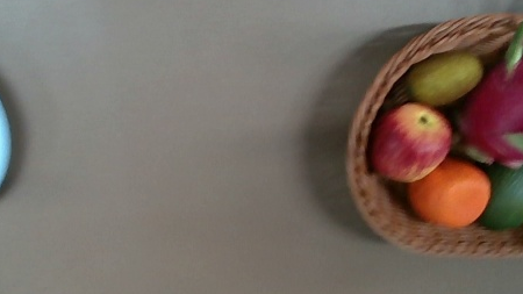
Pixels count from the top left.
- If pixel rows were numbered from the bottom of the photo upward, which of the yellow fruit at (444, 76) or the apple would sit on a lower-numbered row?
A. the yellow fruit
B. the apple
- B.
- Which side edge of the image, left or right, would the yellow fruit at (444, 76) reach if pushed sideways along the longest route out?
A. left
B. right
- A.
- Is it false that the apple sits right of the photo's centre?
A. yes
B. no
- B.
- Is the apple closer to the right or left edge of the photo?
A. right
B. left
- A.
